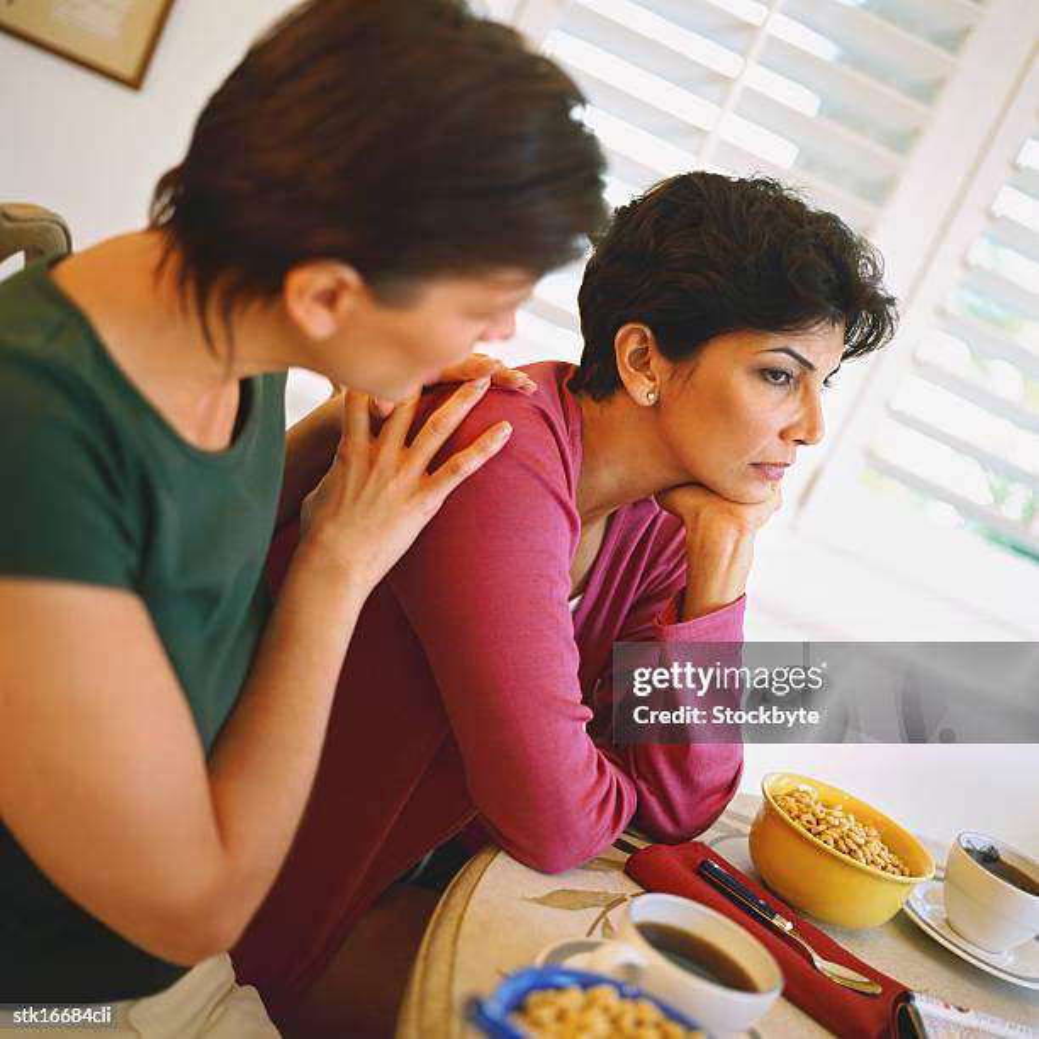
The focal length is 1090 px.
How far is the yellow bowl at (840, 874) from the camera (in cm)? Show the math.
Edge pixels: (761, 782), (926, 880)
Physical span across the view: about 17.8 cm
Span in the image = sqrt((926 - 761)^2 + (880 - 782)^2) = 192 px
Distance from the camera = focal length * physical span / span in the image = 1090 * 17.8 / 192 = 101.1 cm
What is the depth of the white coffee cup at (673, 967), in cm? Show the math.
Edge pixels: (608, 914), (779, 999)
Physical span across the view: about 11.6 cm
Span in the image = sqrt((779 - 608)^2 + (999 - 914)^2) = 191 px
Distance from the camera = focal length * physical span / span in the image = 1090 * 11.6 / 191 = 66.2 cm
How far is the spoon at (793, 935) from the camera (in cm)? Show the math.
Edge pixels: (698, 866), (874, 996)
Physical span across the view: about 19.2 cm
Span in the image = sqrt((874 - 698)^2 + (996 - 866)^2) = 219 px
Distance from the camera = focal length * physical span / span in the image = 1090 * 19.2 / 219 = 95.6 cm
